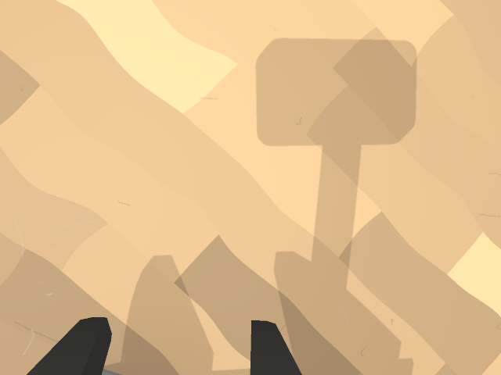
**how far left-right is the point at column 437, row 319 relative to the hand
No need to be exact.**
10 cm to the right

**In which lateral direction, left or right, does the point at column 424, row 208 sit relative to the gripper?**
right

